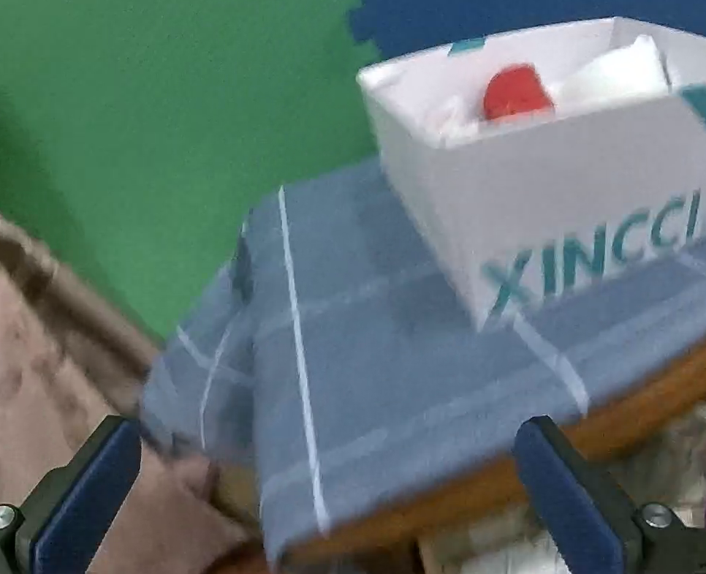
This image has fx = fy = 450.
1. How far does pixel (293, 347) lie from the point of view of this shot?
28.7 cm
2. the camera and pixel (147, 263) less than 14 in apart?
no
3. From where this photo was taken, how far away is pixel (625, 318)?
21.1 cm
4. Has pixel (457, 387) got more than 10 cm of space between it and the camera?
yes
